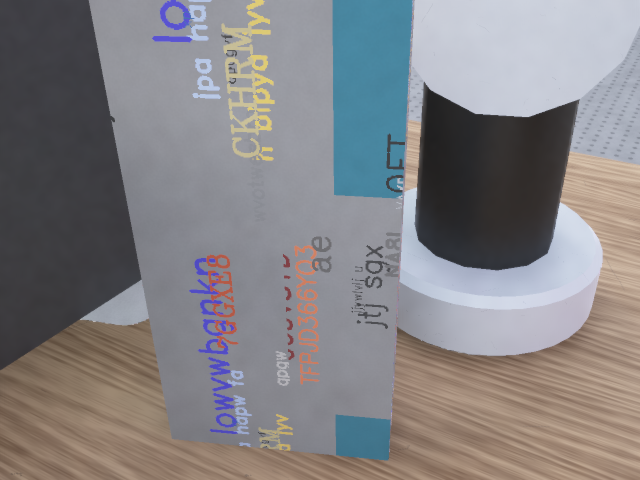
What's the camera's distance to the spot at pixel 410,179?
48.2 cm
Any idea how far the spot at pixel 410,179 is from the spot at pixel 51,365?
25.7 cm
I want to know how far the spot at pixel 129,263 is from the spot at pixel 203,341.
13.2 cm
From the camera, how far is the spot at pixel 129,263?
37.9 cm
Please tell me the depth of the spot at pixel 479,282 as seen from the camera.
32.5 cm
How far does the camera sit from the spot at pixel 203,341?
26.3 cm
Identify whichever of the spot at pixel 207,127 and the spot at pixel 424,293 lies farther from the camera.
The spot at pixel 424,293
